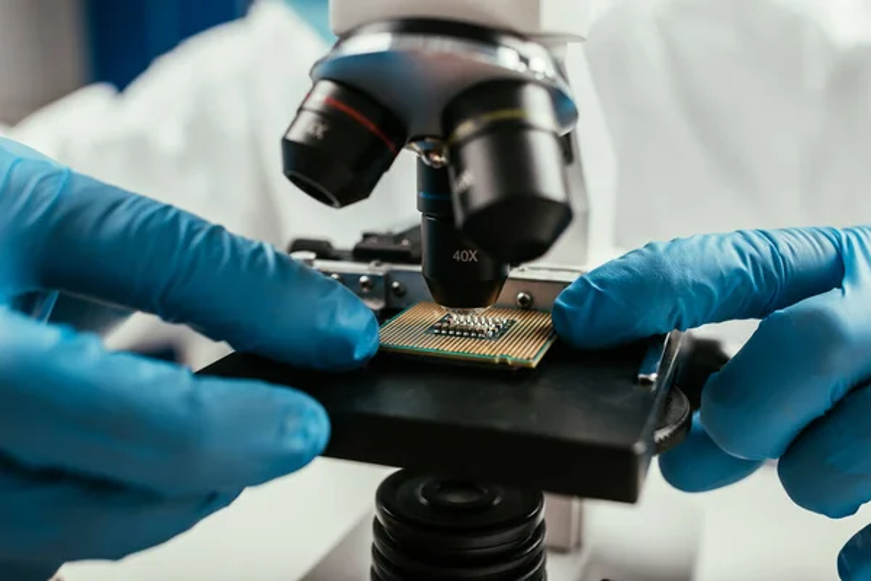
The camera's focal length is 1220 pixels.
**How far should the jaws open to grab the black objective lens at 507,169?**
approximately 23 millimetres

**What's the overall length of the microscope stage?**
approximately 96 millimetres

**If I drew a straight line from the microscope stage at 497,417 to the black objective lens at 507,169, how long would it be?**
approximately 53 millimetres

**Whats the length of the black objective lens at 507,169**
approximately 36 millimetres

